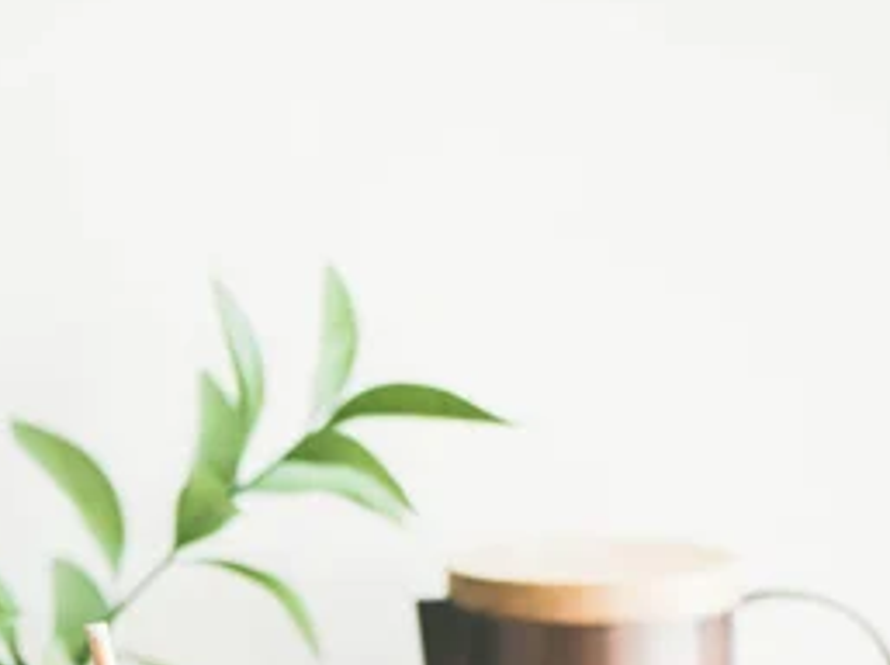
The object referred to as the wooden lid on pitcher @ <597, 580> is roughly 0.3 feet long.
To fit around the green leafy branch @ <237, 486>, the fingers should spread 0.4 feet.
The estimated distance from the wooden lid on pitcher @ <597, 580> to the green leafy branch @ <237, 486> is 0.4 feet.
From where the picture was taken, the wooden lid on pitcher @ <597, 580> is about 4.1 feet away.
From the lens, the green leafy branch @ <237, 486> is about 4.3 feet away.
